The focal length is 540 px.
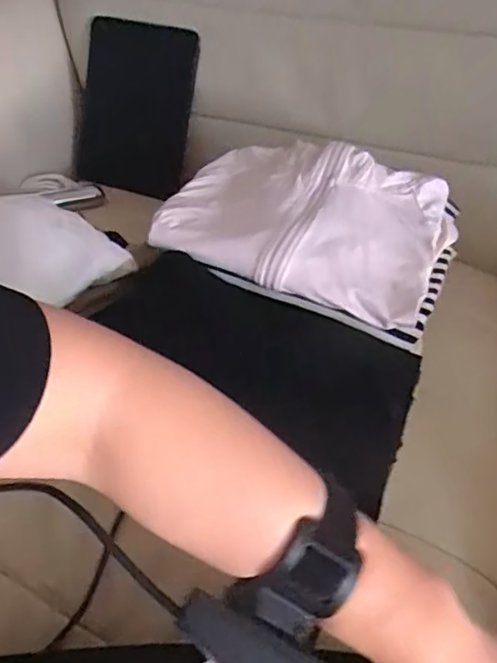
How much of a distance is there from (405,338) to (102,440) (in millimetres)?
367

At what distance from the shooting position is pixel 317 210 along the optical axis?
57.0cm

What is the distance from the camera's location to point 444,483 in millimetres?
495

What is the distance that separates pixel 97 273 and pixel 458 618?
0.443 m

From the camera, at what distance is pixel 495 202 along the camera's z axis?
0.818m

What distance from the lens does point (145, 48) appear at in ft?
2.837

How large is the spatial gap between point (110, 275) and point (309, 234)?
211mm

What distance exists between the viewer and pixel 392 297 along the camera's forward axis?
520 mm

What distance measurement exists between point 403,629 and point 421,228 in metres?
0.419

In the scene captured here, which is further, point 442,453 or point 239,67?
point 239,67

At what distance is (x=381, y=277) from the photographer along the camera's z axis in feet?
1.759

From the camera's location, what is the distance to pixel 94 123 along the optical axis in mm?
998

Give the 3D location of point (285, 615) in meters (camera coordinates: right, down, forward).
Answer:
(0.017, 0.134, 0.256)

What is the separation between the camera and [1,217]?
0.604 m

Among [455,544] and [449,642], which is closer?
[449,642]

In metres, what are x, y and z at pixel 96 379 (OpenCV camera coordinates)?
(-0.063, 0.020, 0.223)

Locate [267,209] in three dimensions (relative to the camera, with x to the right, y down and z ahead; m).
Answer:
(0.020, -0.129, 0.570)

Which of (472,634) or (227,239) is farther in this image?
(227,239)

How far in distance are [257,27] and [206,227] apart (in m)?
0.550

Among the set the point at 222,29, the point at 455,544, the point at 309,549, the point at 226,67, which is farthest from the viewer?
the point at 226,67

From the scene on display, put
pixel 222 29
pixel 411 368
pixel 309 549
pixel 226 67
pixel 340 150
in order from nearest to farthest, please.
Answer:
1. pixel 309 549
2. pixel 411 368
3. pixel 340 150
4. pixel 222 29
5. pixel 226 67

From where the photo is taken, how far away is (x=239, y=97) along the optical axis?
1.131m

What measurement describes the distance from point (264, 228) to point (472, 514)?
33.0 cm
